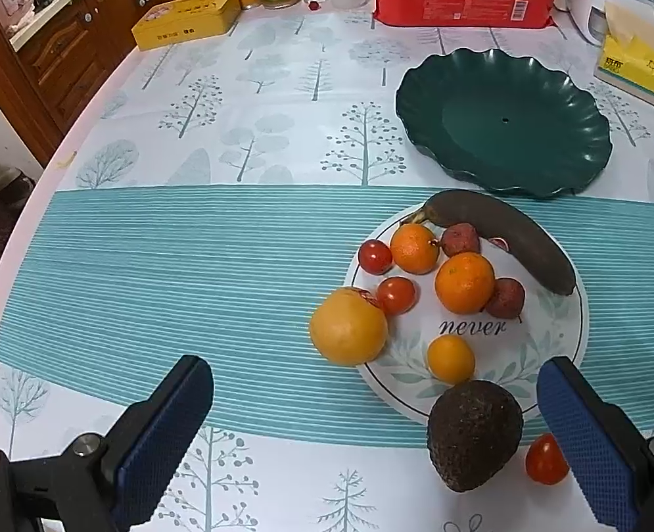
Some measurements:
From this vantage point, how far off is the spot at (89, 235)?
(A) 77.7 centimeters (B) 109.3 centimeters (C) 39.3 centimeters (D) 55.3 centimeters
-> C
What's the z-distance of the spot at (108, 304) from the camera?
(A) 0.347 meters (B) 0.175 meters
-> A
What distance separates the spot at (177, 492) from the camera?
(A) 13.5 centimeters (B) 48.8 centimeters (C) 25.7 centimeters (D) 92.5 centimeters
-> C
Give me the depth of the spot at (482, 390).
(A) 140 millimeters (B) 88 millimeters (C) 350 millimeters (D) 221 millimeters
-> D
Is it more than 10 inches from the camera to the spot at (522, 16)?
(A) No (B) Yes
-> B
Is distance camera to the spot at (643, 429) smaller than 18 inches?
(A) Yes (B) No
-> A
